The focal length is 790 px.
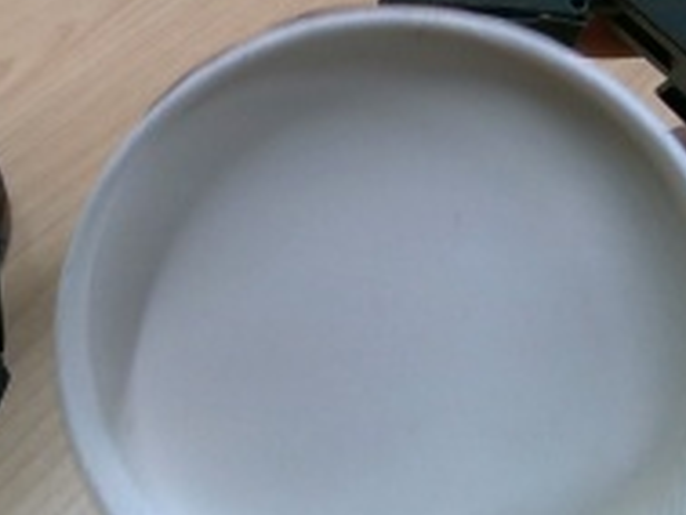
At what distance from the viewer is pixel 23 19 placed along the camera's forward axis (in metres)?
0.335

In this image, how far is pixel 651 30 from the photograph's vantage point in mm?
152

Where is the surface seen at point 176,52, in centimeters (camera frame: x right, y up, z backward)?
(-7.3, 8.9, -33.3)

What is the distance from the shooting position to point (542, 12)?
0.503 ft

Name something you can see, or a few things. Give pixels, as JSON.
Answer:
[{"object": "cup", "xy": [419, 313]}]

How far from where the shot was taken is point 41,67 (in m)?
0.317

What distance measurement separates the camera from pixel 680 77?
0.160 metres

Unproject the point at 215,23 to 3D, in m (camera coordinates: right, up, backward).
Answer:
(-0.058, 0.107, -0.350)

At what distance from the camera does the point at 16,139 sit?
0.290 m

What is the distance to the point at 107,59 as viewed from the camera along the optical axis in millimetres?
325

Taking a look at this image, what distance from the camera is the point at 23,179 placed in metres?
0.277
